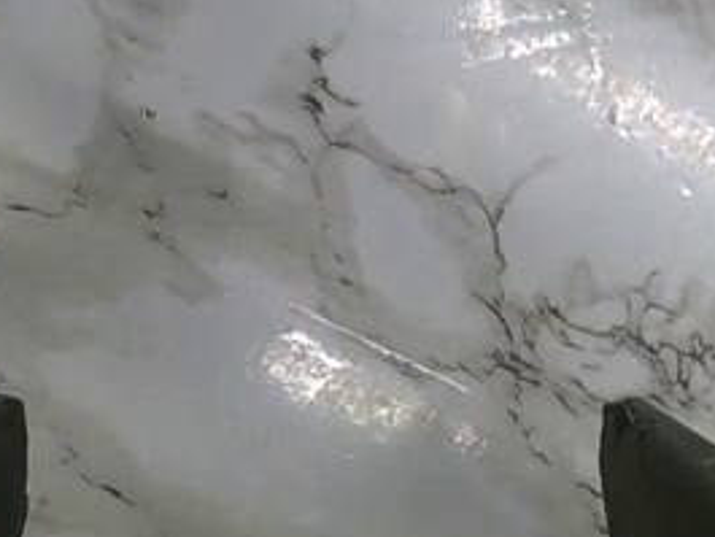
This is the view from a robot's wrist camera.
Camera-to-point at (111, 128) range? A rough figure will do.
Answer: Maybe 21 centimeters.
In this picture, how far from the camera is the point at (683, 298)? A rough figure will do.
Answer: The camera is 25 centimeters from the point at (683, 298).
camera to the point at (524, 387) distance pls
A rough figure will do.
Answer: 25 centimeters or so.
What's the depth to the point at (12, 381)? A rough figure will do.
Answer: Estimated at 22 centimeters.
